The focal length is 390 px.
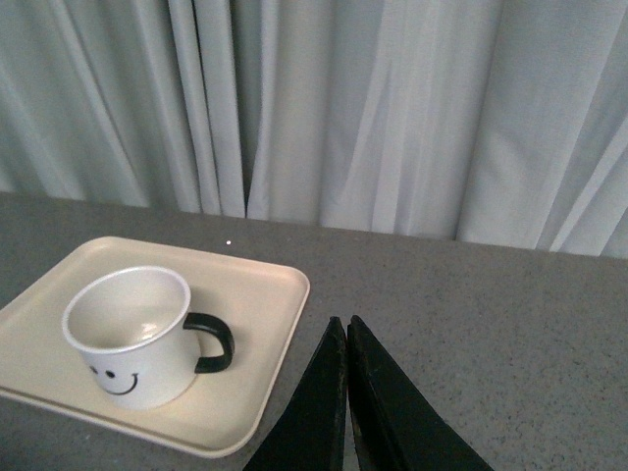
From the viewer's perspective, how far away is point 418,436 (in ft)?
0.202

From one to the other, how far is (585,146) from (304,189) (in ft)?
1.101

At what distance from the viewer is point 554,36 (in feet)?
1.172

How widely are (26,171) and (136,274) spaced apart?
45.8cm

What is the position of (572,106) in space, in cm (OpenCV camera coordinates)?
(25.5, -13.2, 38.2)

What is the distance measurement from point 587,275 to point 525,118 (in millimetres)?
217

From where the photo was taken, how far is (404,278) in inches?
18.79

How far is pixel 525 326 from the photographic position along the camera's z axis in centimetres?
41.1

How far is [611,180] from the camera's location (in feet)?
1.400

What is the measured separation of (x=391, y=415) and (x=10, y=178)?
815mm

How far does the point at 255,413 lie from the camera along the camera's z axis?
327mm

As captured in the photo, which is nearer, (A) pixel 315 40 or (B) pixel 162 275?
(B) pixel 162 275

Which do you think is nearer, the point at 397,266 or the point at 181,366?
the point at 181,366

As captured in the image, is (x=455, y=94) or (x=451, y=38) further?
(x=455, y=94)

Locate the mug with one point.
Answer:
(133, 339)

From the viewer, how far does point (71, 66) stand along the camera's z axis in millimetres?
502

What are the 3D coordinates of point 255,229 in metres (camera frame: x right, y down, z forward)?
(-0.085, -0.016, 0.568)

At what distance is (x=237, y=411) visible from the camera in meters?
0.328
